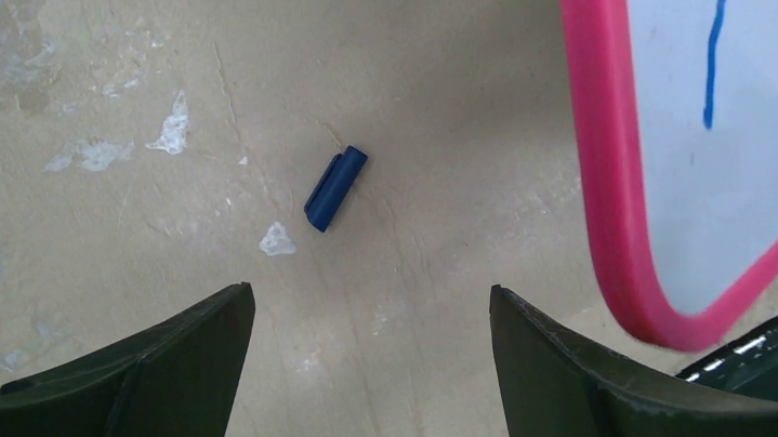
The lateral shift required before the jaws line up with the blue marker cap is 0.8 in to the left.
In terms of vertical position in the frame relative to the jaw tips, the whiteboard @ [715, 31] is further up.
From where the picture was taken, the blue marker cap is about 8.6 in away.
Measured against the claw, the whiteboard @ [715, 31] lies right.
